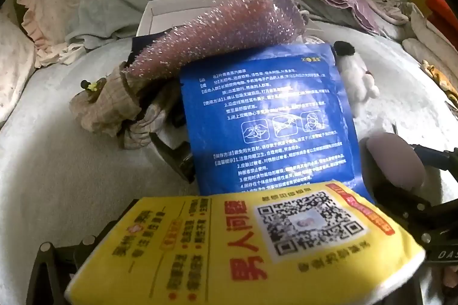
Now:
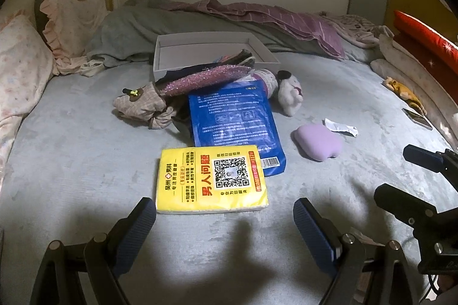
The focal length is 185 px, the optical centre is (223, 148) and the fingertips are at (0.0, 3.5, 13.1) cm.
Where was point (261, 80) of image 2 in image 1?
[325, 46]
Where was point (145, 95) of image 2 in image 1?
[105, 90]
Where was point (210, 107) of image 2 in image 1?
[228, 103]
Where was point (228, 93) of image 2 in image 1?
[269, 70]
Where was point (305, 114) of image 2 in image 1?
[371, 113]
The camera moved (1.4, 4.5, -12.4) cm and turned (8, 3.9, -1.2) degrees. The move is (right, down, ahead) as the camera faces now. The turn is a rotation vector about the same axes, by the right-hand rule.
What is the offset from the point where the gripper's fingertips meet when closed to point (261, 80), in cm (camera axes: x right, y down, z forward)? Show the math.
In image 1: (325, 46)
Lens distortion: too large to triangulate
Depth by eye ~ 23.6 cm
Right of the camera ~ 5.2 cm
Down from the camera ~ -9.2 cm
From the fingertips = (right, down, depth) - fingertips = (5.2, -9.2, 23.6) - (0.0, 3.5, 13.1) = (5.2, -12.7, 10.5) cm
Between the fingers? no
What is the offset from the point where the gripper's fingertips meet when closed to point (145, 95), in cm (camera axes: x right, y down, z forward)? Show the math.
In image 1: (105, 90)
Lens distortion: too large to triangulate
Depth by eye ~ 23.5 cm
Right of the camera ~ -10.9 cm
Down from the camera ~ -7.4 cm
From the fingertips = (right, down, depth) - fingertips = (-10.9, -7.4, 23.5) - (0.0, 3.5, 13.1) = (-10.9, -10.9, 10.4) cm
Between the fingers? no
